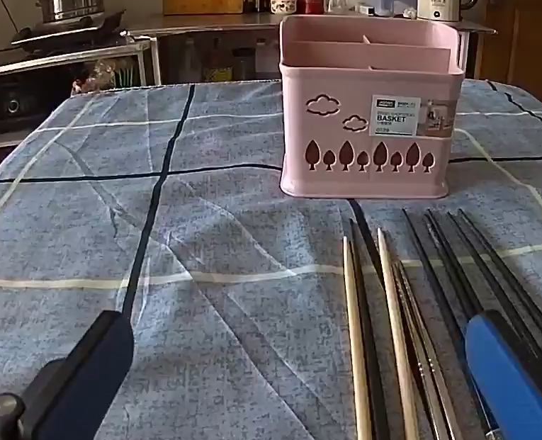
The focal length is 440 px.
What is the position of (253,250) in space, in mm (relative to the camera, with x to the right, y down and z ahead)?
(-12, 21, 298)

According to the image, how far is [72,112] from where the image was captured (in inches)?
22.71

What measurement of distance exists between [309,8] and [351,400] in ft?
4.996

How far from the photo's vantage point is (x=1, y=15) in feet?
4.356

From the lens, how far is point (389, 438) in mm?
174

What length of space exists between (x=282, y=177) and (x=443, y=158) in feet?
0.456

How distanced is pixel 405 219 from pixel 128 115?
39.5 cm

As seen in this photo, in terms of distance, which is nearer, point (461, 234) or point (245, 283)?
point (245, 283)

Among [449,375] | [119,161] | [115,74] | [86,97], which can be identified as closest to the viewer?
[449,375]

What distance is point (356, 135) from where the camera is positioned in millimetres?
334

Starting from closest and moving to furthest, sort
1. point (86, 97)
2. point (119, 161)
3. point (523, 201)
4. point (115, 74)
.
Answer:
point (523, 201) < point (119, 161) < point (86, 97) < point (115, 74)

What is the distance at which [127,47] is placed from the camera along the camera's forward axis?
1144 mm

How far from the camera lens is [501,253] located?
0.924ft

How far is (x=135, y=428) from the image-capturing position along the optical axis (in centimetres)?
18.0

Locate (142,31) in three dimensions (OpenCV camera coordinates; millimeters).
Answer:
(-384, -546, 1159)

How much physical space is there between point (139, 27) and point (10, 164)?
3.149 feet

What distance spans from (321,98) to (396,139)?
70mm

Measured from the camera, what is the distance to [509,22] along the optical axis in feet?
4.233

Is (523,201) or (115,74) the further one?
(115,74)

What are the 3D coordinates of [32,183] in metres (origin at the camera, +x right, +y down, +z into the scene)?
(-0.238, -0.033, 0.389)

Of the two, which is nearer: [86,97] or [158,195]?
[158,195]

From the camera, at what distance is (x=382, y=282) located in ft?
0.876

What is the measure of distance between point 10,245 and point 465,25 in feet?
4.557
